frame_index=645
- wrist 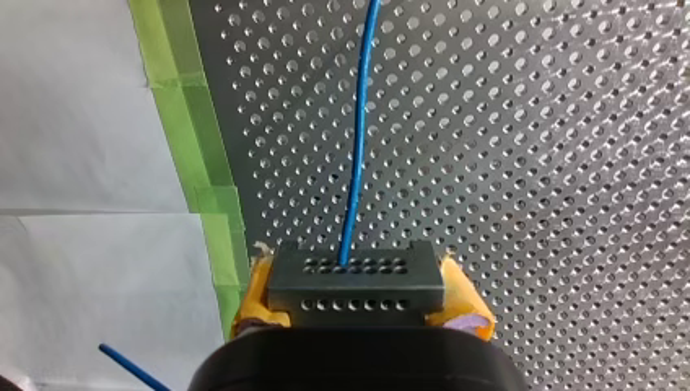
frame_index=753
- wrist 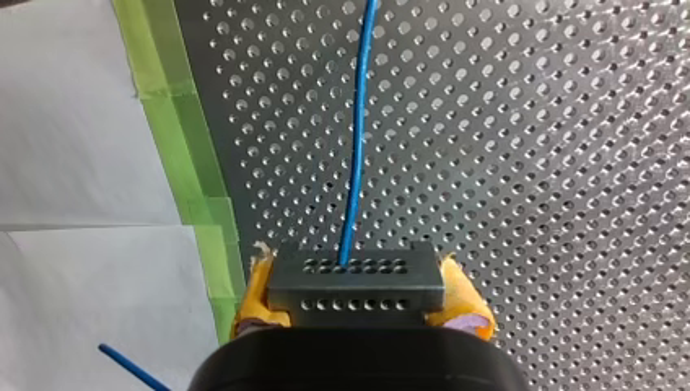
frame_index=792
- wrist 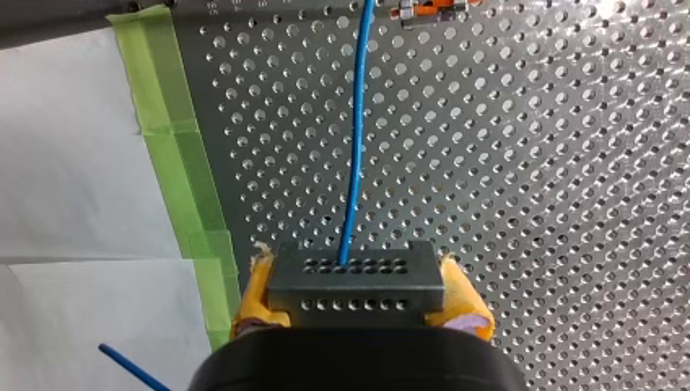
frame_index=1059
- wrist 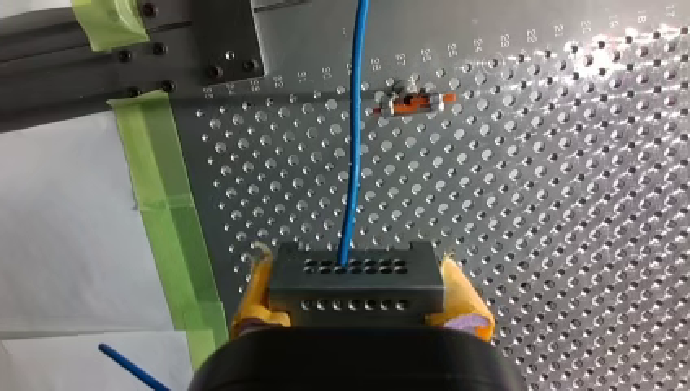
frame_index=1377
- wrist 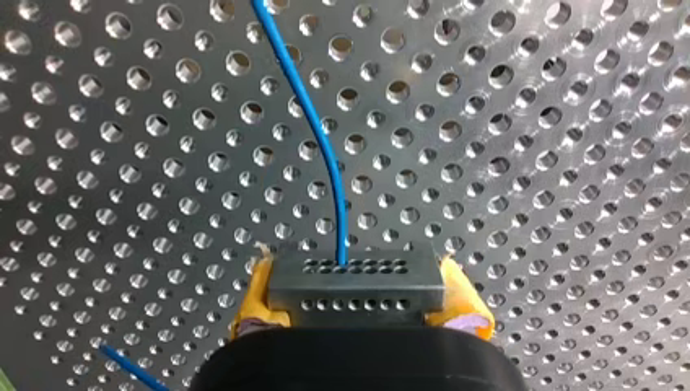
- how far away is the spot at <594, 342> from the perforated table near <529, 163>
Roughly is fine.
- around 13 cm
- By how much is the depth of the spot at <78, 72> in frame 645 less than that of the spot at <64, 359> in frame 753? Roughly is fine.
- 15 cm
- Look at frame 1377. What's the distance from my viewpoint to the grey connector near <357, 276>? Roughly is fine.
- around 12 cm
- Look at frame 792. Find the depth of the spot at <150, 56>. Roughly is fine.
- around 40 cm
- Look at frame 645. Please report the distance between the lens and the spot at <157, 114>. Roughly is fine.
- around 43 cm
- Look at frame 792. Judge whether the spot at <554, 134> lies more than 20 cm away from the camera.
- yes
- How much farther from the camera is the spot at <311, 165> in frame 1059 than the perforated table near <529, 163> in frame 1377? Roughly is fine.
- 20 cm
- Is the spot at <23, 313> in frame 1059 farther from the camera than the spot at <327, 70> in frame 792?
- yes
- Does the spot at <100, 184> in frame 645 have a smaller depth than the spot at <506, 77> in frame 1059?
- no
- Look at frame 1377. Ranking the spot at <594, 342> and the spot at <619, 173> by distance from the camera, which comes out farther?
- the spot at <594, 342>
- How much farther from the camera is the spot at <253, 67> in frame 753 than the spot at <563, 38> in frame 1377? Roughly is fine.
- 21 cm
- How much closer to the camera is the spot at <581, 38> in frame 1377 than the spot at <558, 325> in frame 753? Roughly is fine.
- 28 cm
